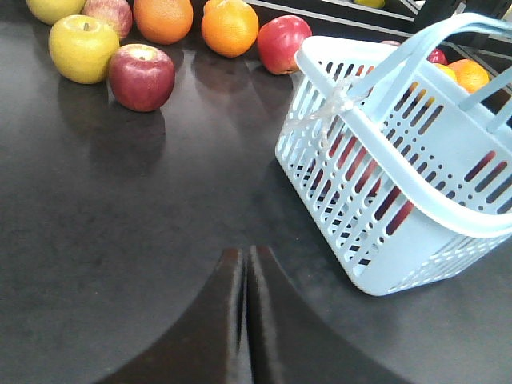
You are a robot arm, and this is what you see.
- What's the actual width across the red apple near (x=141, y=71) (centimeters)? Round it. Just the number.
= 8
